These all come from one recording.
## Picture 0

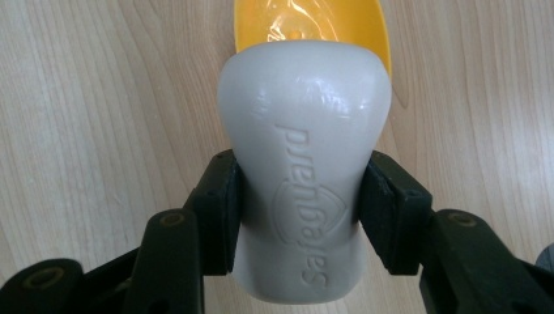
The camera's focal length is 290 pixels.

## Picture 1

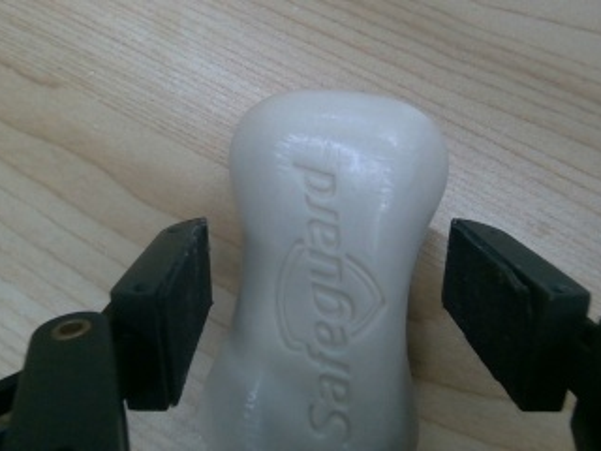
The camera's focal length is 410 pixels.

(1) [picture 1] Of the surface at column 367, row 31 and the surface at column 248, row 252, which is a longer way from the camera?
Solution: the surface at column 367, row 31
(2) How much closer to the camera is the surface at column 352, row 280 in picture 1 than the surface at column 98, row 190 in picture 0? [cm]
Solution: 10.9 cm
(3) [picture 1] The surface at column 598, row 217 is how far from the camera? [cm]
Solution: ~11.0 cm
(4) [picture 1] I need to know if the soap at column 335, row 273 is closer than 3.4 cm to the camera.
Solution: no
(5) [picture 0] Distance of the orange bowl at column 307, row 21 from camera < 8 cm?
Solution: no
